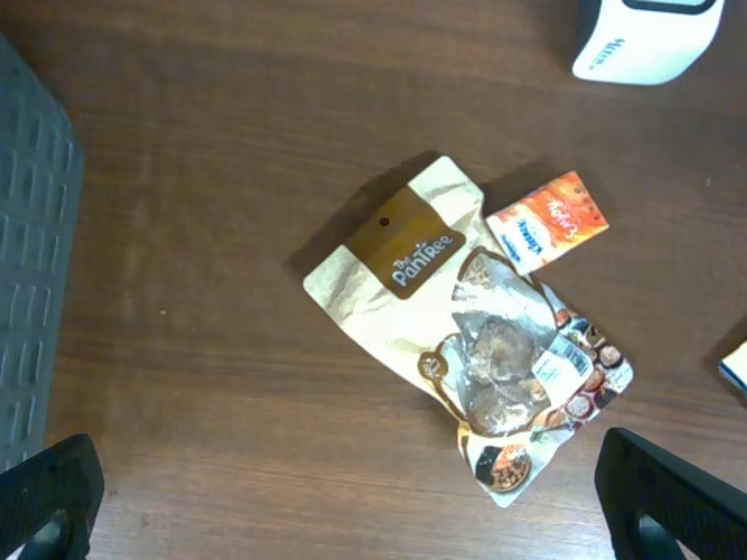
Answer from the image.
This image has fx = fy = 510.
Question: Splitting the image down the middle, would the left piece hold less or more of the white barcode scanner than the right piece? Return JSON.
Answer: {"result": "less"}

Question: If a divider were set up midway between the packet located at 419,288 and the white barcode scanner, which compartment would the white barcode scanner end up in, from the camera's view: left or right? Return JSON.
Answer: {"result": "right"}

